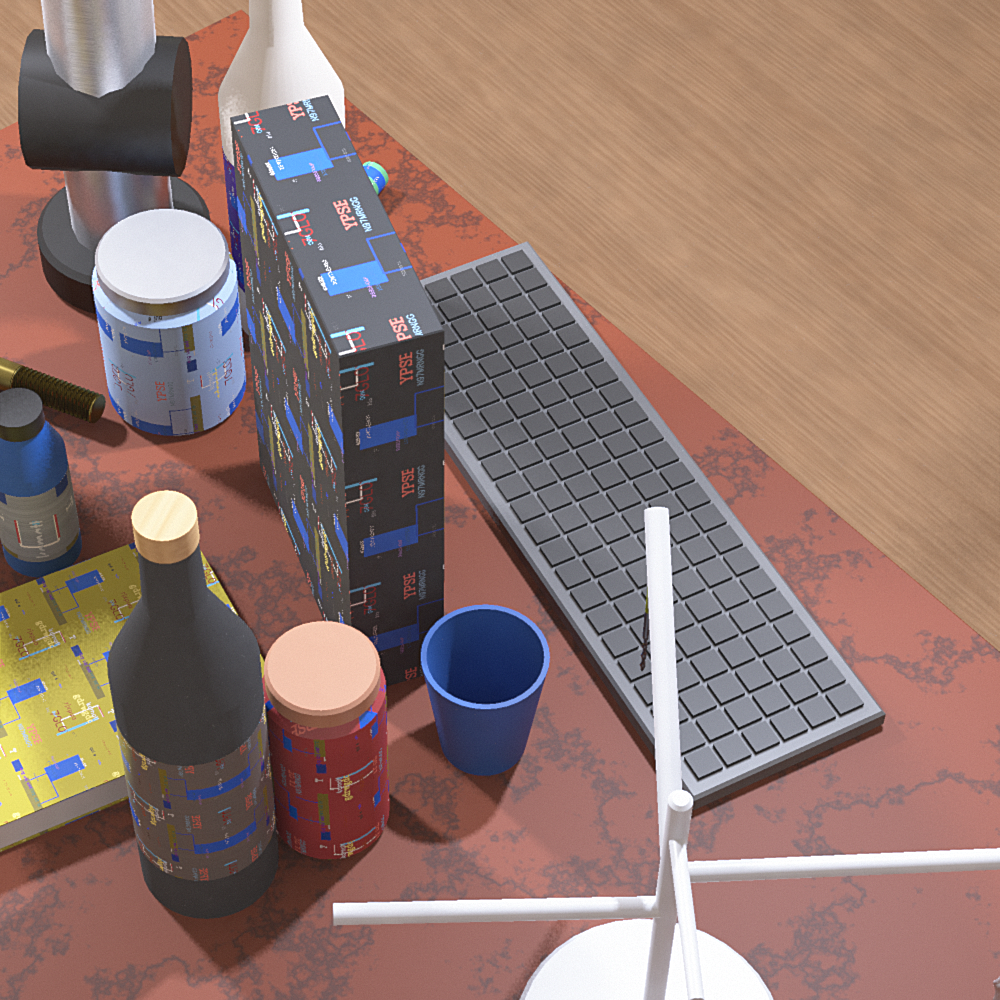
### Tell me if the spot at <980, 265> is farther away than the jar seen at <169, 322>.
yes

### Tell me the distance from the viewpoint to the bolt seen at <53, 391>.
1.59 meters

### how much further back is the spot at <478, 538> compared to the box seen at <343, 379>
0.29 meters

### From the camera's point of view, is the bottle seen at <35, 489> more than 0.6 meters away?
yes

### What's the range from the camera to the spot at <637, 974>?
1.34 meters

